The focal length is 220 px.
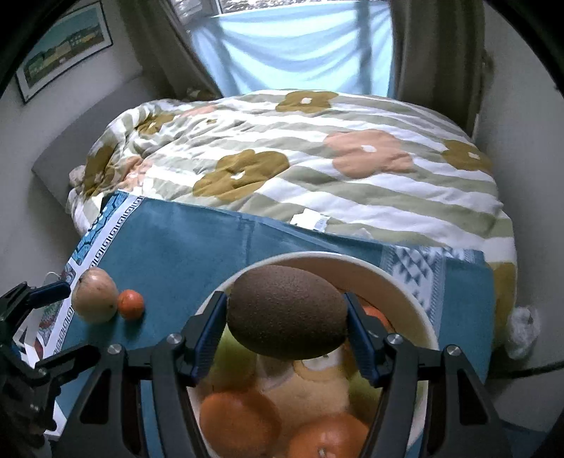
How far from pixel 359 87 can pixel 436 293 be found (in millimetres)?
1353

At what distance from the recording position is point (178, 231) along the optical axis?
0.268 meters

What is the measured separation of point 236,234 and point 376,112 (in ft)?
2.673

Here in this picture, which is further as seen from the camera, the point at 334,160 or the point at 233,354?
the point at 334,160

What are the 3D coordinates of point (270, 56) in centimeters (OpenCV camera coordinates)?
(-7.4, -117.1, 100.6)

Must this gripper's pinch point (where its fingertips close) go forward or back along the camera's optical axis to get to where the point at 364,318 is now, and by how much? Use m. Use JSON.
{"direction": "back", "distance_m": 0.041}

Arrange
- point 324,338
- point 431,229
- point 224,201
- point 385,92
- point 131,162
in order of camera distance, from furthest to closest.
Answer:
point 385,92, point 131,162, point 224,201, point 431,229, point 324,338

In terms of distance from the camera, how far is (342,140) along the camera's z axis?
2.062 feet

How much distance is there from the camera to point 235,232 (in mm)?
250

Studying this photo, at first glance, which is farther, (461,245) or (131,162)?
(131,162)

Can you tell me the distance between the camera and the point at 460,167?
485mm

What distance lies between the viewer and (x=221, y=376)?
0.389 feet

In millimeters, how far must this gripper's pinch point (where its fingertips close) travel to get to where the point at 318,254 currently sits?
61

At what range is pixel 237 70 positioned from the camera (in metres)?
1.137

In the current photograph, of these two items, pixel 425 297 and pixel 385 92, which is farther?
pixel 385 92

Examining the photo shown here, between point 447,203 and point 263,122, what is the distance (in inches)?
28.96

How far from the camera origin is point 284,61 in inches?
39.84

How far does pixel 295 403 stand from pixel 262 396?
0.038 meters

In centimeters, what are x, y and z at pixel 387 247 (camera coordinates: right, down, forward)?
(10.8, 0.7, 20.5)

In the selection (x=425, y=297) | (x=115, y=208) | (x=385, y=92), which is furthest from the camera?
(x=385, y=92)

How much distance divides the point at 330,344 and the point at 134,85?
1.811m

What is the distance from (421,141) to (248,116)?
0.732 m

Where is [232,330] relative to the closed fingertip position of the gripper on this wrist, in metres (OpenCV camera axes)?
(-0.026, 0.008, -0.031)

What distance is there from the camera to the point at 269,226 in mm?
247

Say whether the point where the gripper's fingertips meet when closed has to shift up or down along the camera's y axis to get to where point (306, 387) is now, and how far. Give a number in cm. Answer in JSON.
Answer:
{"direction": "down", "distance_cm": 8.1}

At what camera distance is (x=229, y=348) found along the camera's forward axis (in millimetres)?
125

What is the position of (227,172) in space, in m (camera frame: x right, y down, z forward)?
(-0.175, -0.215, 0.648)
